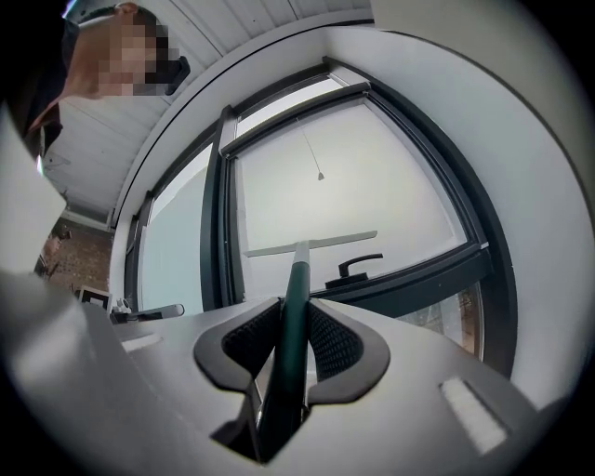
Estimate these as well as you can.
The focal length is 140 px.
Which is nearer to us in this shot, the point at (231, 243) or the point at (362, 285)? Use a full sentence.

Of the point at (231, 243) and the point at (362, 285), the one in front from the camera's view is the point at (362, 285).

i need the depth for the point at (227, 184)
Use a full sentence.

Relative to the camera, the point at (227, 184) sits at a depth of 0.602 m.

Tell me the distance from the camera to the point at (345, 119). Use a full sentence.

The distance between the lens and the point at (345, 119) is 0.536 m.

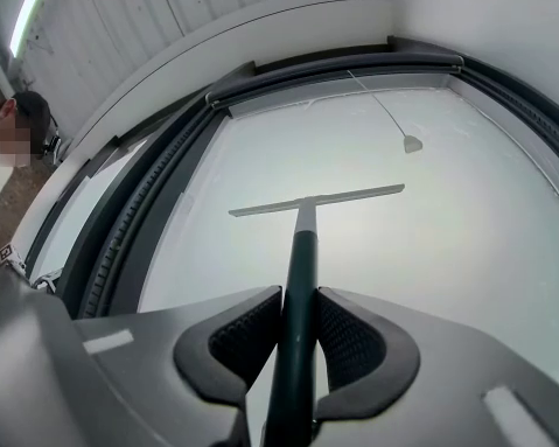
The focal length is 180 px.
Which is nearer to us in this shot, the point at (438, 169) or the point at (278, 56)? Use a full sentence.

Of the point at (438, 169) and the point at (278, 56), the one in front from the camera's view is the point at (438, 169).

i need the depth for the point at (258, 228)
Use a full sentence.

Relative to the camera, the point at (258, 228) sits at a depth of 0.257 m.

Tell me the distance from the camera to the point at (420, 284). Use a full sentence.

The distance between the lens and the point at (420, 284) is 0.147 m.

